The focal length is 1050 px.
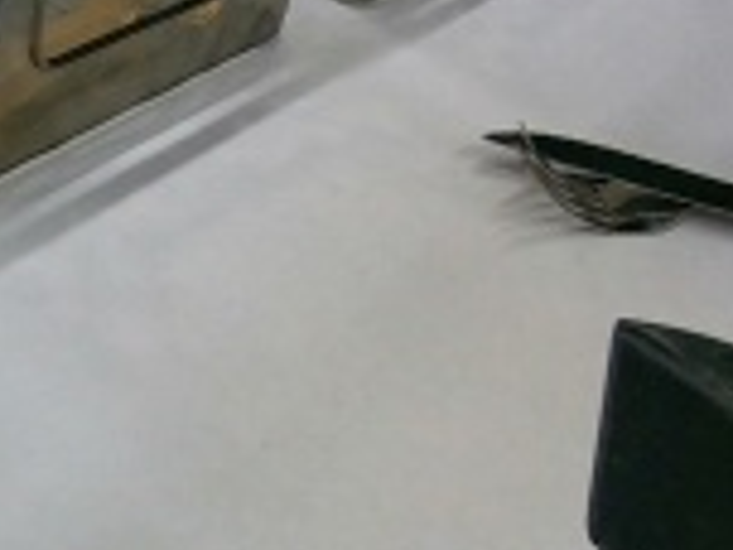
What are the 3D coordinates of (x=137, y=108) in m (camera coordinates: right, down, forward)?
(-0.067, -0.048, 0.300)

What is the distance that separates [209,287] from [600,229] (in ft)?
0.409

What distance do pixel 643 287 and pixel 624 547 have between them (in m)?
0.220

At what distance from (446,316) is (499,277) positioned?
0.025 meters

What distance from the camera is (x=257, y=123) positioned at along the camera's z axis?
1.025 feet

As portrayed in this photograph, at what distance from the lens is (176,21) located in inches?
11.34

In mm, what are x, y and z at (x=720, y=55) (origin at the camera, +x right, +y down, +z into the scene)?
(128, -81, 423)

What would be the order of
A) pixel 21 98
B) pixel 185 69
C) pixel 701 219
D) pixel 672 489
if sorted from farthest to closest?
1. pixel 701 219
2. pixel 185 69
3. pixel 21 98
4. pixel 672 489

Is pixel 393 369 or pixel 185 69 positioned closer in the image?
pixel 393 369

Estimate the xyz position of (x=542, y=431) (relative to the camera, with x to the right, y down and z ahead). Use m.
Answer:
(0.040, 0.038, 0.262)

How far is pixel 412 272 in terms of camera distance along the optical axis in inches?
11.29

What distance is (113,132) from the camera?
0.949ft

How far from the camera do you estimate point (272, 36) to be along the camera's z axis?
0.340m

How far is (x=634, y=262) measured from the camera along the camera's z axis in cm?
31.8

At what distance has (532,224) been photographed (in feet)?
1.038

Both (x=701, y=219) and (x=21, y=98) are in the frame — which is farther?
(x=701, y=219)

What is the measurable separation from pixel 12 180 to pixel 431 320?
0.115 metres

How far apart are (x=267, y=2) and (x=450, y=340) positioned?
0.404 ft

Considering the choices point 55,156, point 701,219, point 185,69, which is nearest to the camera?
point 55,156

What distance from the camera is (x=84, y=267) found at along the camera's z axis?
25.1cm

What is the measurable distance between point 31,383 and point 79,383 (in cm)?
1.1

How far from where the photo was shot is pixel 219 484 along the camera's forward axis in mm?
221

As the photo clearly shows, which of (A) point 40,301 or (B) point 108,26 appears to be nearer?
(A) point 40,301
